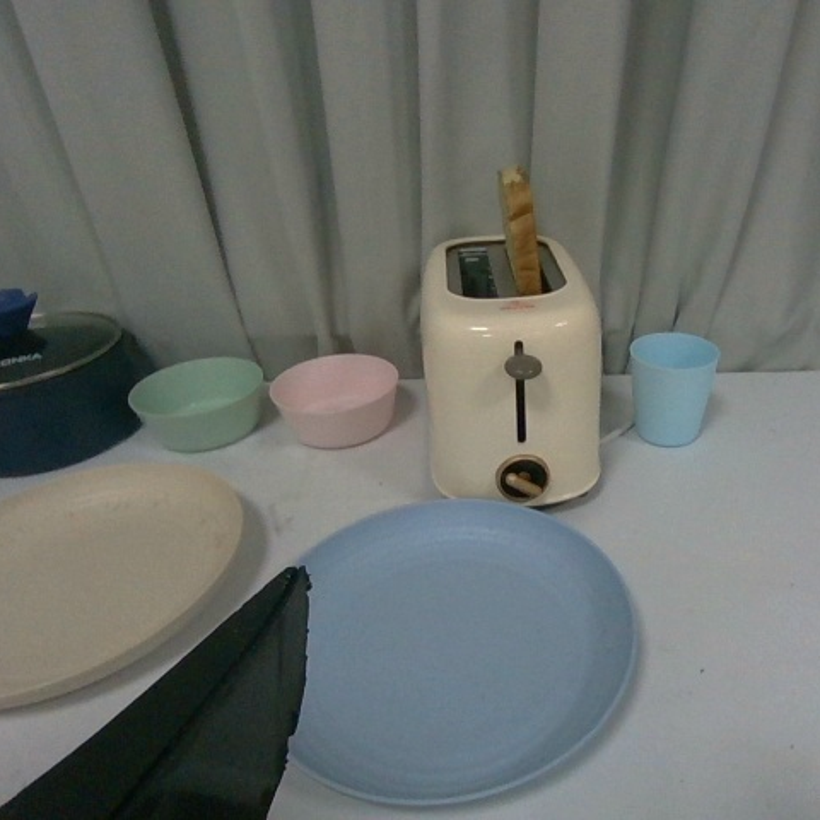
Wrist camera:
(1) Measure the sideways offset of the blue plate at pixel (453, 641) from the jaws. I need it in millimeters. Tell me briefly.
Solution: Probably 39 millimetres to the left.
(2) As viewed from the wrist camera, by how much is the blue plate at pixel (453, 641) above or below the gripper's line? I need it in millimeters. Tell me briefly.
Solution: 256 millimetres down in the tool frame.
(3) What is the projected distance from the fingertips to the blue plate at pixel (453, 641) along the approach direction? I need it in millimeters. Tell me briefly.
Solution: Roughly 215 millimetres.
